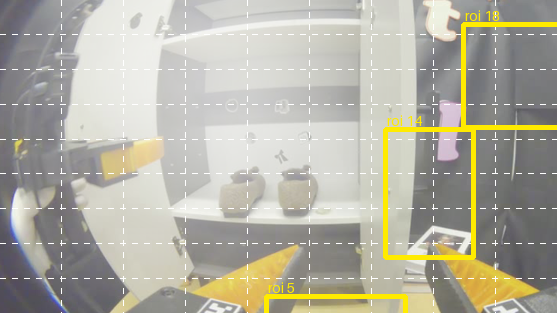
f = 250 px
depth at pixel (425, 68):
0.83m
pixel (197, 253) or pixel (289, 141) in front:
Pixel (197, 253)
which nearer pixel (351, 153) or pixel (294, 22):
Pixel (294, 22)
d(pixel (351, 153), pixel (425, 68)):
0.56m
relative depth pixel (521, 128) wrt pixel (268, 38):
0.14m
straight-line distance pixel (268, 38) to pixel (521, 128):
1.11m
